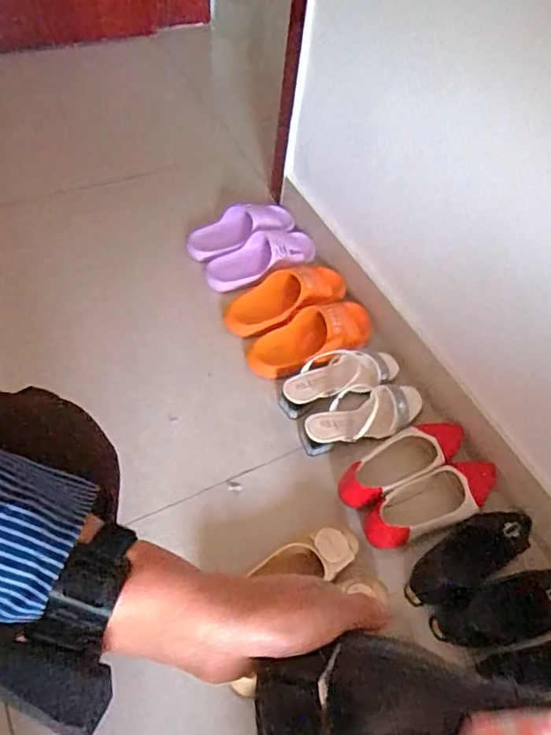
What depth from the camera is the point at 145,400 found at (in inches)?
38.32

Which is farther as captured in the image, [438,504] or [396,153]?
[396,153]

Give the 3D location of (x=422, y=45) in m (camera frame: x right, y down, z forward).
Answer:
(0.259, -0.569, 1.005)

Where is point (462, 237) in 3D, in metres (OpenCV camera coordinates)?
(0.365, -0.254, 1.112)

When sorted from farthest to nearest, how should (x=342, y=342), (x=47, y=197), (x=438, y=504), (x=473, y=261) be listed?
(x=47, y=197), (x=473, y=261), (x=342, y=342), (x=438, y=504)

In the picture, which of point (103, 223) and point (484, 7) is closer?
point (484, 7)

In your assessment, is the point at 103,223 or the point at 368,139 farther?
the point at 103,223

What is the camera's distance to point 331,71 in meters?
1.068

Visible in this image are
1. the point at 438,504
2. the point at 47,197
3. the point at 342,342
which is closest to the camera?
the point at 438,504

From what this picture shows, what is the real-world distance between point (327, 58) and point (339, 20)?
0.215 ft

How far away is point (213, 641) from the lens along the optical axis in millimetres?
313

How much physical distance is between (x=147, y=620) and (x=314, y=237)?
3.437 feet

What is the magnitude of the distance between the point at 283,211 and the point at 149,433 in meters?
0.593

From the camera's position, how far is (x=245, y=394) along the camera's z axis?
1006 mm

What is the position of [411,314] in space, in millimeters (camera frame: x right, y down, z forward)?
(287, -112, 1202)

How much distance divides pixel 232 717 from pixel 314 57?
42.32 inches

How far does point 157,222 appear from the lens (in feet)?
4.456

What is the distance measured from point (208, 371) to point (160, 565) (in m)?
0.718

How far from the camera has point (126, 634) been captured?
0.316 m

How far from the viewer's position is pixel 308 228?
4.115ft

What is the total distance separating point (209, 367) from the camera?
103.3cm

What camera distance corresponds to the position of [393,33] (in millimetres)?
1001

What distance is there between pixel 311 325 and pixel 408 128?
0.426 m
